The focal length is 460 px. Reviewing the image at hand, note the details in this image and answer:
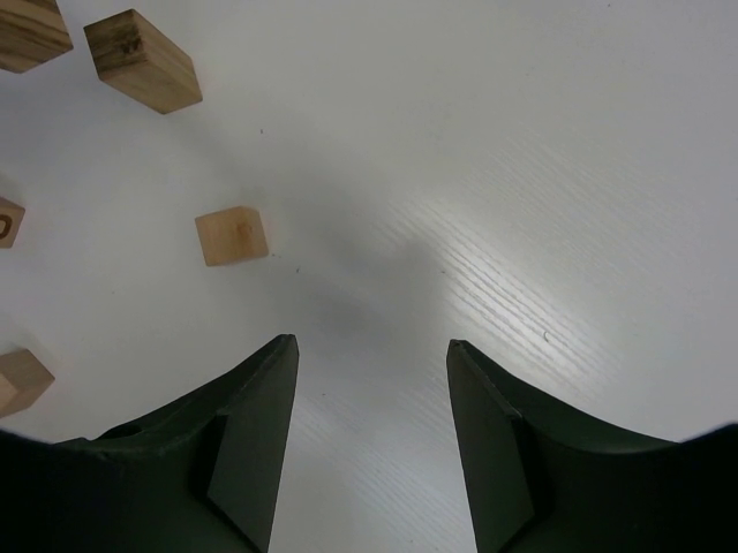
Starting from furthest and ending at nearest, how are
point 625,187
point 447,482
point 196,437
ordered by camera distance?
1. point 447,482
2. point 625,187
3. point 196,437

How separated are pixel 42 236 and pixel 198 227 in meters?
0.129

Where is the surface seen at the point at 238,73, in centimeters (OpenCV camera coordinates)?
(-8.8, -13.2, 28.5)

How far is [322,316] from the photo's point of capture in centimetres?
28.9

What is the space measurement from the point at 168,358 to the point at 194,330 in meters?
0.027

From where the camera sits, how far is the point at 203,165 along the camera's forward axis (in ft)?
0.952

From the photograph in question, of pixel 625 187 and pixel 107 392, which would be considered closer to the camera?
pixel 625 187

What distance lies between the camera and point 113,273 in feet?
0.983

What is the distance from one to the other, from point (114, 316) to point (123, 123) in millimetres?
127

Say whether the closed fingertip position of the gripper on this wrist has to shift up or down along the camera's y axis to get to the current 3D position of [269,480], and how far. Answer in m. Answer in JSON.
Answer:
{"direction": "down", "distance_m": 0.028}

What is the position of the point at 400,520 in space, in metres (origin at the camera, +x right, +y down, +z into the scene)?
(0.015, 0.155, 0.292)

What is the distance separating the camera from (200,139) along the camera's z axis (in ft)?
0.949

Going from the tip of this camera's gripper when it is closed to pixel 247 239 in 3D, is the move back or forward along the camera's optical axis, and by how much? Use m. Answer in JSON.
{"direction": "forward", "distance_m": 0.112}

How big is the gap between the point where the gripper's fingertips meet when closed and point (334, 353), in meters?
0.145

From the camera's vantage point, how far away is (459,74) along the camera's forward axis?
0.895ft

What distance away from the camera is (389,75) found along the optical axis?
27.6cm

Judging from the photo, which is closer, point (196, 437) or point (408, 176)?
point (196, 437)

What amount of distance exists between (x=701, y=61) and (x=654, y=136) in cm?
4.9

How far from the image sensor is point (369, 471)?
29.2cm

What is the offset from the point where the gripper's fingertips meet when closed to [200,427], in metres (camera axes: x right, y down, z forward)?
(-0.026, 0.003, -0.074)

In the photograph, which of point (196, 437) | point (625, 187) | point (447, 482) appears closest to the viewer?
point (196, 437)

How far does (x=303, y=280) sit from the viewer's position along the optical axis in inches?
11.36

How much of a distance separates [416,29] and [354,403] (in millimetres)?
235

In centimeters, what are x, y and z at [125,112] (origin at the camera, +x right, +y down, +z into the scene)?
(-16.4, -11.1, 29.2)

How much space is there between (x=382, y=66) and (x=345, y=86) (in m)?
0.026

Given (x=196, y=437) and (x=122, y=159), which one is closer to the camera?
(x=196, y=437)

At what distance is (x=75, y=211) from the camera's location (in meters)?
0.300
